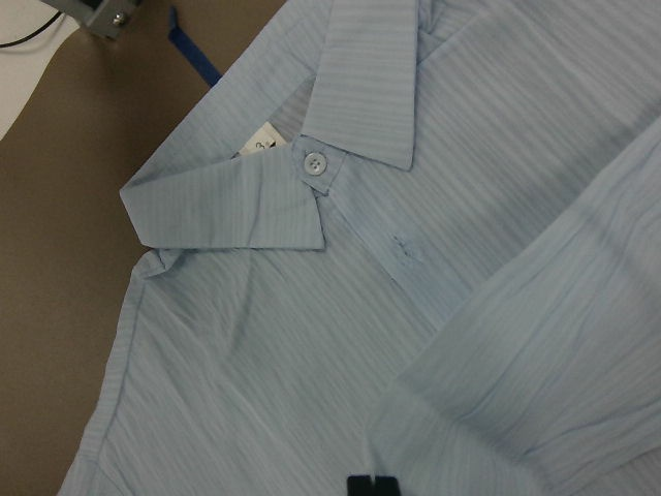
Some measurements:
(1) Find the distance between the spot at pixel 303,207 and the camera. (in mm) Answer in JSON.
Solution: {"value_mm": 270}
(2) what is distance between the spot at pixel 53,287 and the spot at pixel 404,107
(in mm) Answer in JSON.
Solution: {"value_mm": 264}
(3) Determine whether the spot at pixel 589,439 or the spot at pixel 53,287 is closer to the camera. Answer in JSON.
Solution: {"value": "spot at pixel 589,439"}
(4) Next: depth of the spot at pixel 51,126 minus depth of the spot at pixel 404,107. (in mm) Answer in JSON.
Solution: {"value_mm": 76}
(5) Calculate the distance from the spot at pixel 641,16 to the spot at pixel 51,126. (in mm) Answer in JSON.
Solution: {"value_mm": 351}
(6) Looking at this photo, what's the depth of the spot at pixel 511,377? (in mm) Answer in JSON.
Solution: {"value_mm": 210}
(7) How far does the spot at pixel 641,16 lie from the point of view of this shot? (in mm) Answer in JSON.
Solution: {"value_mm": 216}
